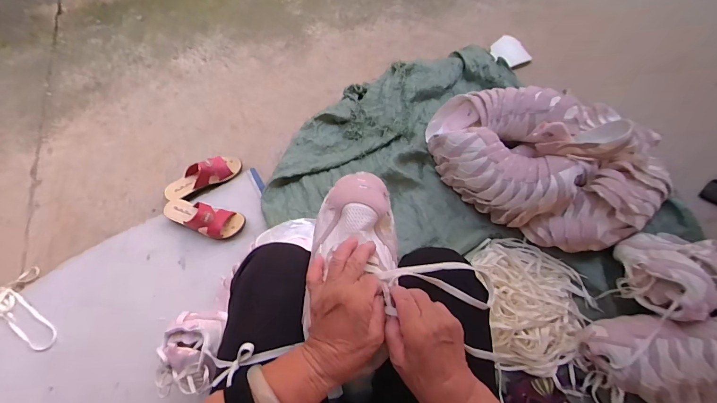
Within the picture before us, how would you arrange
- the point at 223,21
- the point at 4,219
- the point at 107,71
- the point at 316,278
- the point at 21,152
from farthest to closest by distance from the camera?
1. the point at 223,21
2. the point at 107,71
3. the point at 21,152
4. the point at 4,219
5. the point at 316,278

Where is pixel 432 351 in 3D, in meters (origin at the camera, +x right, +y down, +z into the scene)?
(0.068, 0.137, 0.306)

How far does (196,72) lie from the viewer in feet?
4.21

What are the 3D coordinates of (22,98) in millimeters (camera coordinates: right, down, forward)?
(-1244, -382, 1241)

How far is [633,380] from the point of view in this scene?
0.69 metres

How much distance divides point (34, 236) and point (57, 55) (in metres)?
0.80

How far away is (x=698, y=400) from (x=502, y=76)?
3.215 ft

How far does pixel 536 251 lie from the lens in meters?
0.91

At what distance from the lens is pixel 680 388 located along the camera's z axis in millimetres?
648

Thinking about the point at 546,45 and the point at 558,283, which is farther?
the point at 546,45

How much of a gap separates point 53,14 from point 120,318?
4.851 feet

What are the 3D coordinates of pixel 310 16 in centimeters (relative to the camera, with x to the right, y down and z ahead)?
(-20.5, -79.2, 143.5)

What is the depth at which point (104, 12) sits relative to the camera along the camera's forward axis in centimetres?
147.5

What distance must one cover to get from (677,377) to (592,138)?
53.9 centimetres

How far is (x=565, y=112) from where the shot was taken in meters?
0.82

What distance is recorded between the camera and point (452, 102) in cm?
102.7

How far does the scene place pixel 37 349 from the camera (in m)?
0.83

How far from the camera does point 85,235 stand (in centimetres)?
98.5

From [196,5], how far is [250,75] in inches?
20.99

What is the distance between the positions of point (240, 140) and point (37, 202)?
2.069 feet

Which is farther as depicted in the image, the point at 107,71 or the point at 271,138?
the point at 107,71

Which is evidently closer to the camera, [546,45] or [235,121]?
[235,121]

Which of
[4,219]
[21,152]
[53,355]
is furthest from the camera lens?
[21,152]
